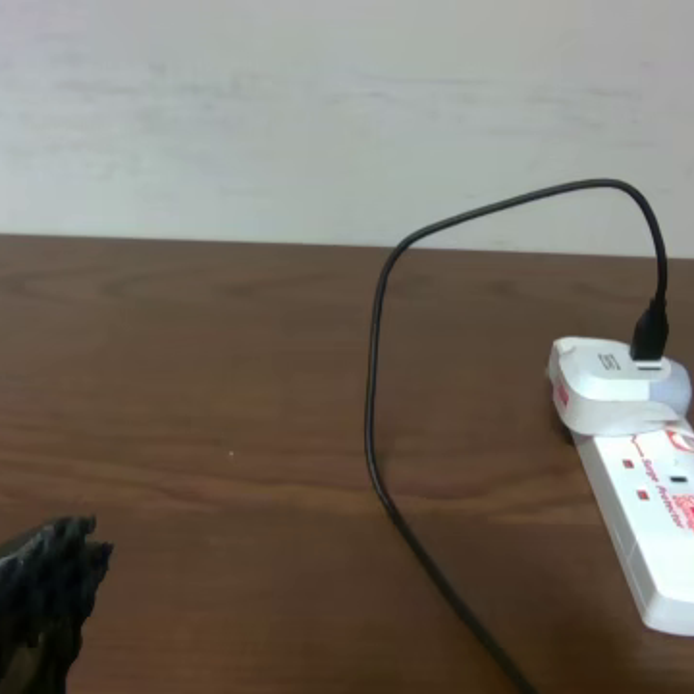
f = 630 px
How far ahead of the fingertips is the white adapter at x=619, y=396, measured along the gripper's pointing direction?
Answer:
0.221 m
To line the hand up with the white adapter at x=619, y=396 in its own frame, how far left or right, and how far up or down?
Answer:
0.122 m right, 0.093 m down
